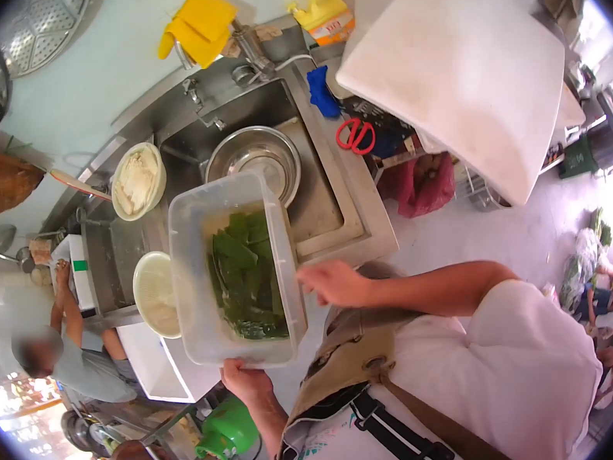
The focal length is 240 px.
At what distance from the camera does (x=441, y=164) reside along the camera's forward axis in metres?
1.018

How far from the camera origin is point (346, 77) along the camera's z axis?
34.2 cm

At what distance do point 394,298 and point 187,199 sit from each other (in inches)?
17.98

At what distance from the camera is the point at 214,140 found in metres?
0.851

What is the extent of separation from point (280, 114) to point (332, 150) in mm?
520

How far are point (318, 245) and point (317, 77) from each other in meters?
0.445

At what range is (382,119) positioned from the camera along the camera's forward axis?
21.58 inches

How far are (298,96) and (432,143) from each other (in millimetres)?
441

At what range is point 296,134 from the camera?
869 mm

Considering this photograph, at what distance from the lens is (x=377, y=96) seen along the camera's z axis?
0.329 metres

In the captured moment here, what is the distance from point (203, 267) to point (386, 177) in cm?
101.8

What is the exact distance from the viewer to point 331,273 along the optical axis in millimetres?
366

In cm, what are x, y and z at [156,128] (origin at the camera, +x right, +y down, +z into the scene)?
(-53.2, -35.7, 67.2)

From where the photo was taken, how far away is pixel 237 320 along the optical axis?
0.532 meters

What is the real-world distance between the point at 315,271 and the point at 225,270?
0.275 m

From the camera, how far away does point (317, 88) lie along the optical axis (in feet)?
1.822

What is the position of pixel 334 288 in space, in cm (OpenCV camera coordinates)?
(4.3, 9.1, 36.1)

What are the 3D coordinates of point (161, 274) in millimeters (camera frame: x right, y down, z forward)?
(-458, 142, 647)
